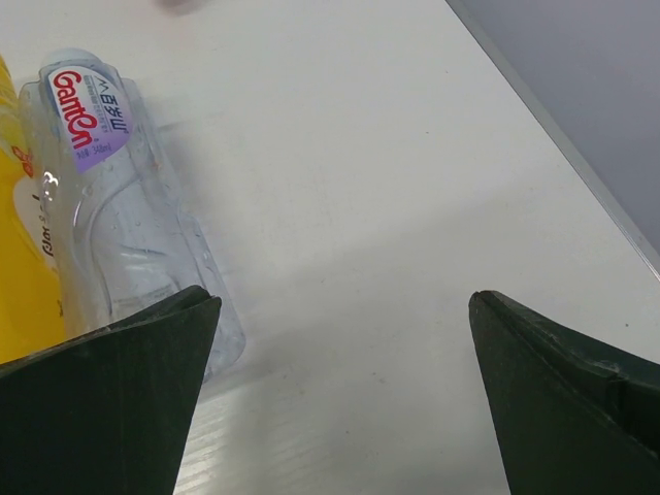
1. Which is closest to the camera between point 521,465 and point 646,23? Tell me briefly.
point 521,465
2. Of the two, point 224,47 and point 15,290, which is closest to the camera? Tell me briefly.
Point 15,290, it seems.
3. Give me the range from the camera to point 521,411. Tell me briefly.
Estimated at 10.7 cm.
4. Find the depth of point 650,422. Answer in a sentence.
It's roughly 6.1 cm from the lens.
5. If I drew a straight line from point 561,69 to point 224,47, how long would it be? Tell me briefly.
Somewhere around 22.2 cm.
